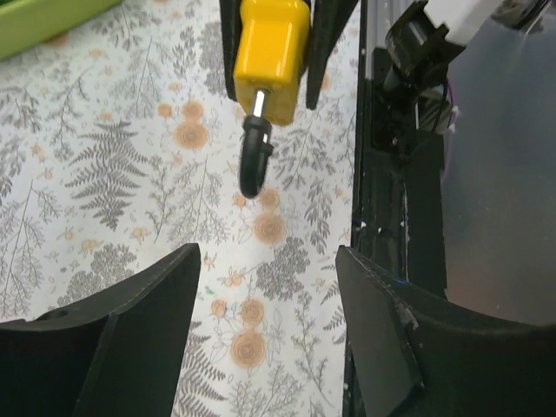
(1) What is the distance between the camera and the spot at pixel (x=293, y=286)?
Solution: 16.4 inches
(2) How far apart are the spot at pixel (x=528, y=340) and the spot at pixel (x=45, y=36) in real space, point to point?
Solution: 25.1 inches
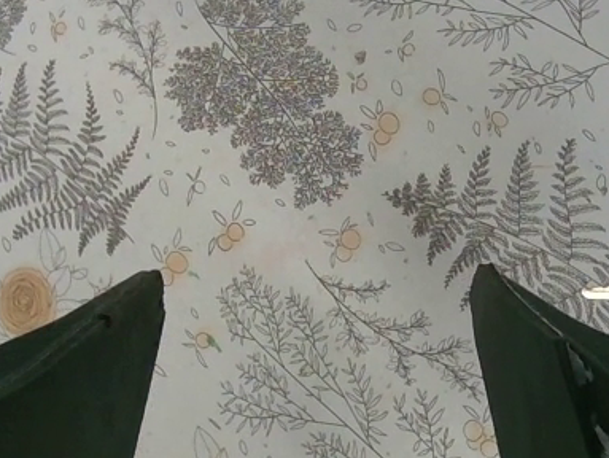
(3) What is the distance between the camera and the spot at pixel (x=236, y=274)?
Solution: 12.7 inches
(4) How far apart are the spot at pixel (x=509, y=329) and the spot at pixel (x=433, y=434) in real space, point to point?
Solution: 7.4 inches
